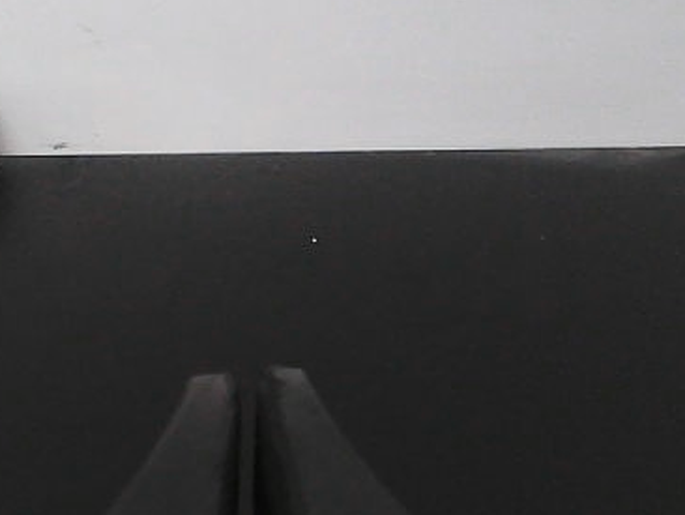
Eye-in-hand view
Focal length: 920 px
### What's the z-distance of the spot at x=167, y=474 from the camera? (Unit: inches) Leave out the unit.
3.7

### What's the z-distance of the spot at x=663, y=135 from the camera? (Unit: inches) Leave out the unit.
29.5

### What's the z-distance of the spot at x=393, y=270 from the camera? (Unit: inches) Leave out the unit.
24.7

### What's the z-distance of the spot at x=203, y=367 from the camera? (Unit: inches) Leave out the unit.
21.9

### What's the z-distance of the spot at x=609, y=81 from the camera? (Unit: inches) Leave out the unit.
28.4

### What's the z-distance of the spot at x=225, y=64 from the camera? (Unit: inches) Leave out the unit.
28.3

